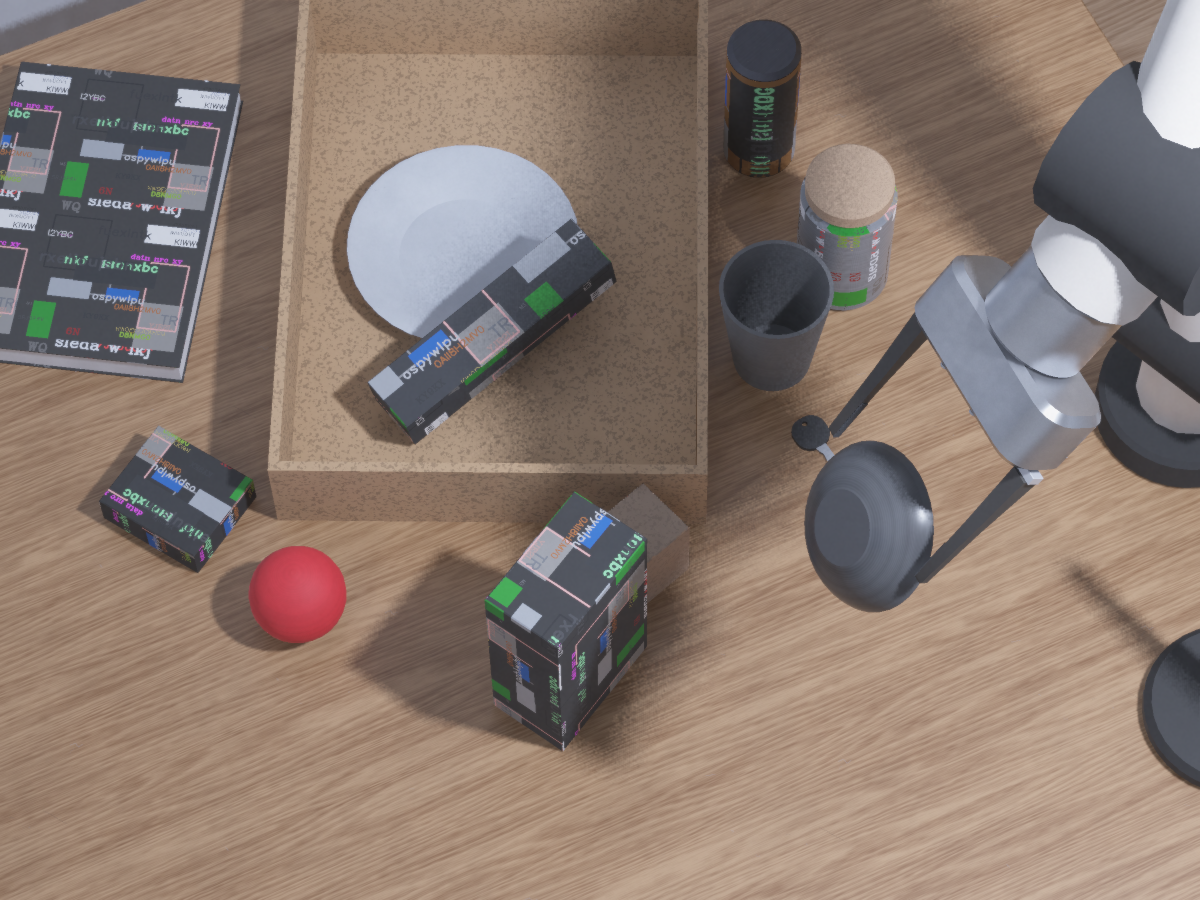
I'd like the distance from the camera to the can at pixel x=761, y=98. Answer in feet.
8.2 ft
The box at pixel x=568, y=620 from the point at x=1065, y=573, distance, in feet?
1.3 ft
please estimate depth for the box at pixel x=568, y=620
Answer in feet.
7.3 ft
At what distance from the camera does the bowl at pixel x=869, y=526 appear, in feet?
6.7 ft
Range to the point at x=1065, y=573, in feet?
8.0 ft
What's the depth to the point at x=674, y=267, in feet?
8.4 ft
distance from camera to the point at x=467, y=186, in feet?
8.4 ft
